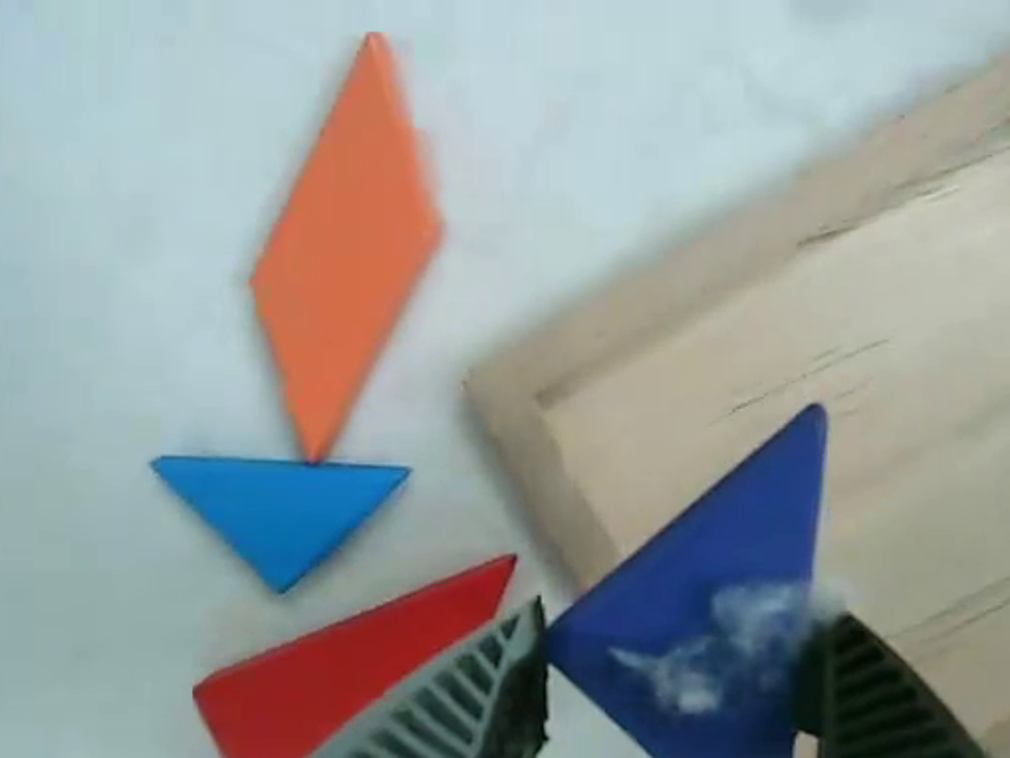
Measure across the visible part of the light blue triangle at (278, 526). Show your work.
Real span ≈ 2.5 cm
Opposite edges: (275, 592), (282, 461)
Span in the image = √((282 − 275)² + (592 − 461)²) = 131 px
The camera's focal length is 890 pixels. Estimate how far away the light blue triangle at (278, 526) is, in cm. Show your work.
Distance = focal length × real span ÷ span in the image = 890 × 2.5 ÷ 131 = 17.0 cm
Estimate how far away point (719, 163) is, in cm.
16.2
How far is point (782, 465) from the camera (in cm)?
10.8
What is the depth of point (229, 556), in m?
0.176
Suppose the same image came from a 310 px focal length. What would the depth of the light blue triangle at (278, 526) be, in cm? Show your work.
Distance = focal length × real span ÷ span in the image = 310 × 2.5 ÷ 131 = 5.9 cm
